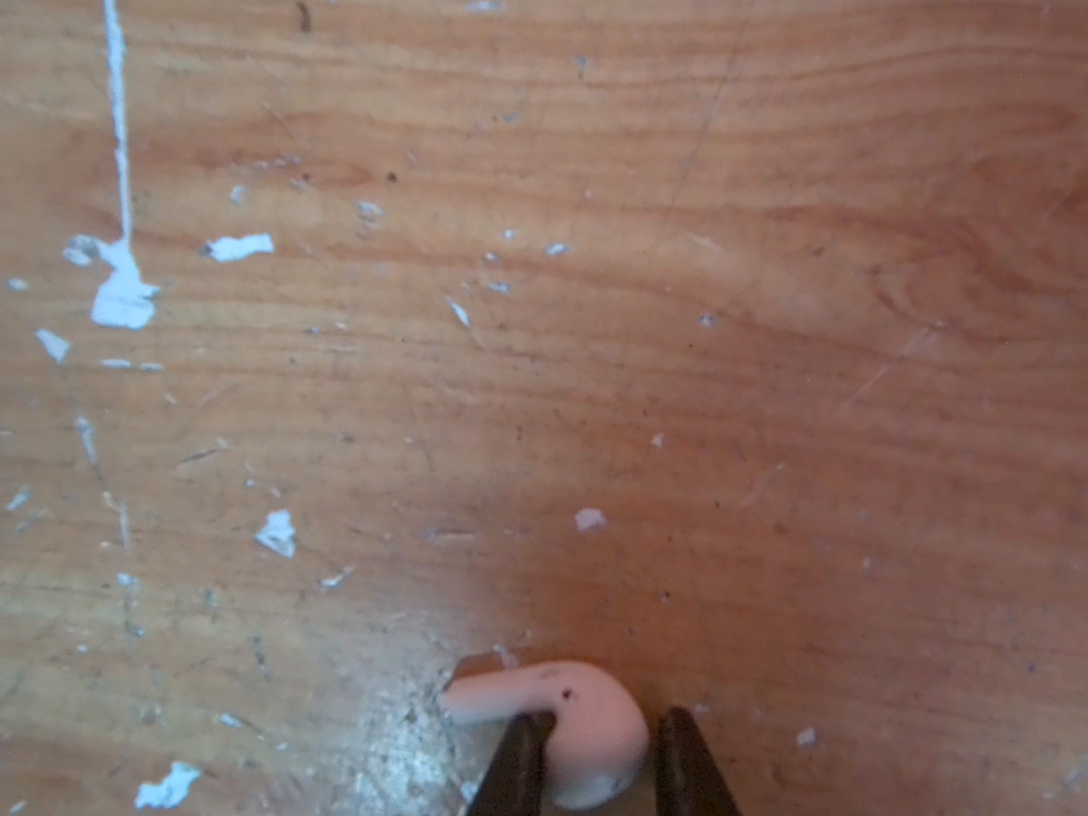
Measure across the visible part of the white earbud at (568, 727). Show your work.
True size ≈ 2.6 cm
Endpoints: (500, 671), (632, 780)
Size in pixels = √((632 - 500)² + (780 - 671)²) = 171 px
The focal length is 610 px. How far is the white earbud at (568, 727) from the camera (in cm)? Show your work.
Distance from the camera = focal length · true size / size in pixels = 610 · 2.6 / 171 = 9.3 cm
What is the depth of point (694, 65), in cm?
9.5
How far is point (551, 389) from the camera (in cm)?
9.8
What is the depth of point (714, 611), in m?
0.10
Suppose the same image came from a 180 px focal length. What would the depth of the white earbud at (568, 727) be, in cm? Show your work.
Distance from the camera = focal length · true size / size in pixels = 180 · 2.6 / 171 = 2.7 cm
